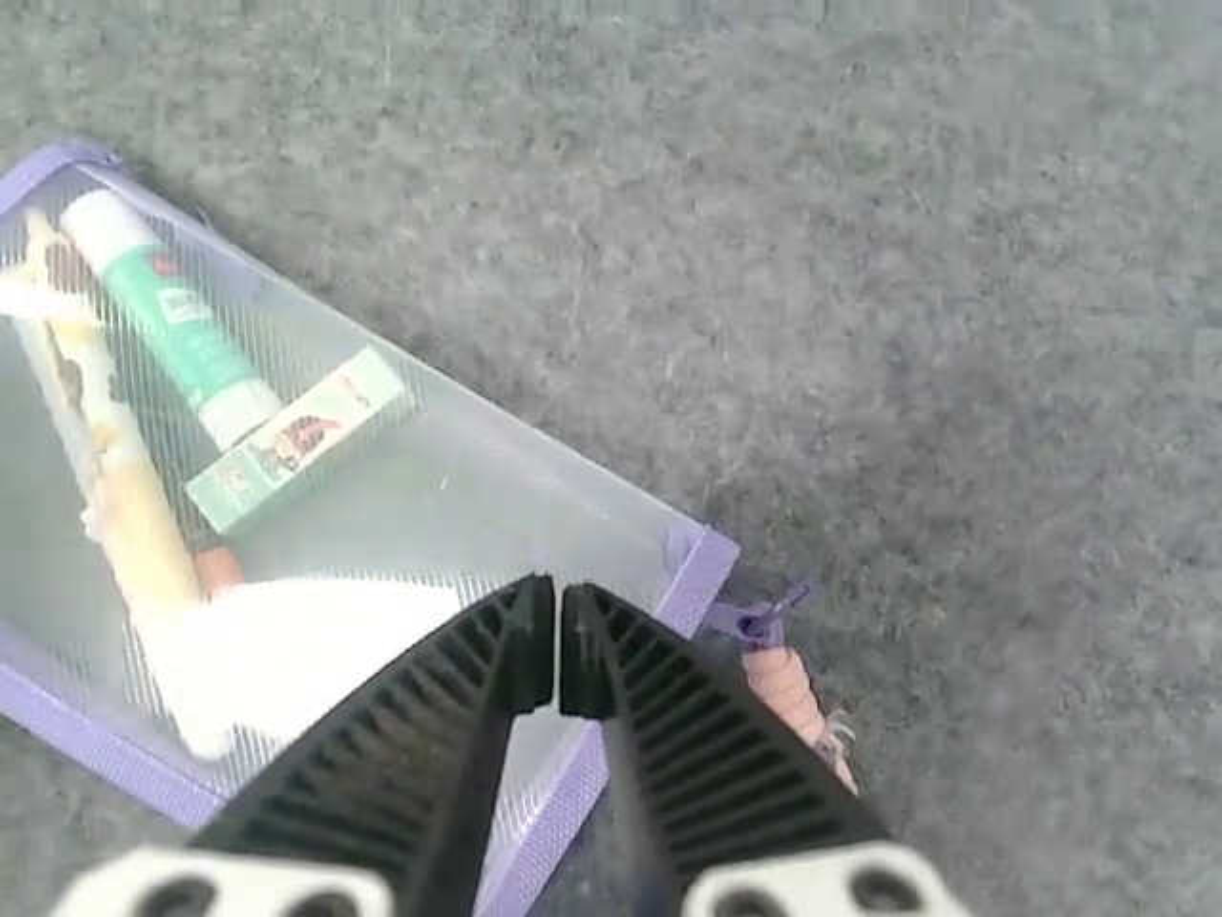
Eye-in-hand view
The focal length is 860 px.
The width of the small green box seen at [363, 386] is 0.017 m.
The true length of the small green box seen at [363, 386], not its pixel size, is 0.063 m.
